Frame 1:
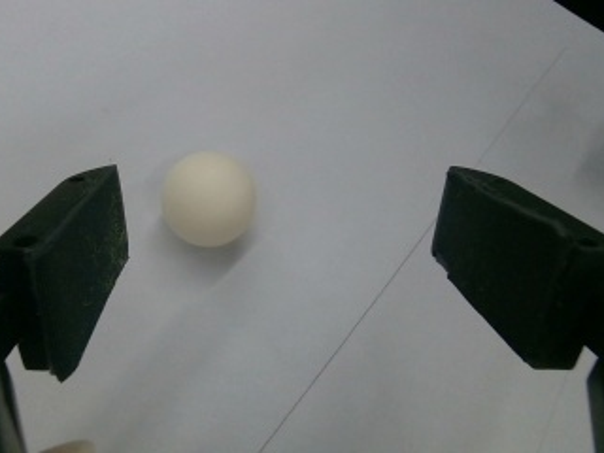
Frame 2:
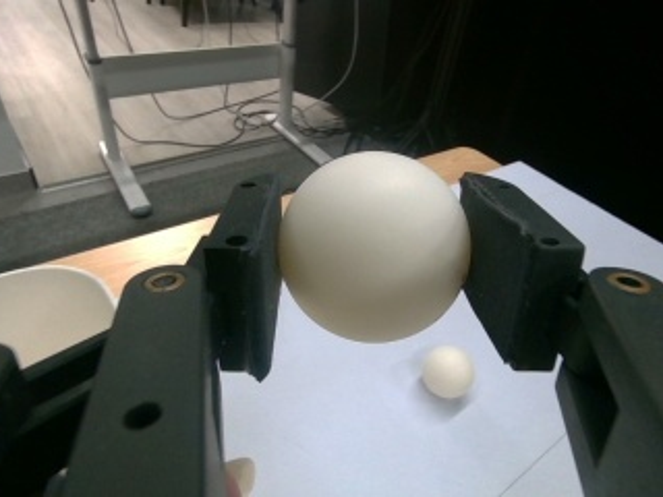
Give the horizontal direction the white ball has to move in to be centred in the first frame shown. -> right
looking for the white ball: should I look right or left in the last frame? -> right
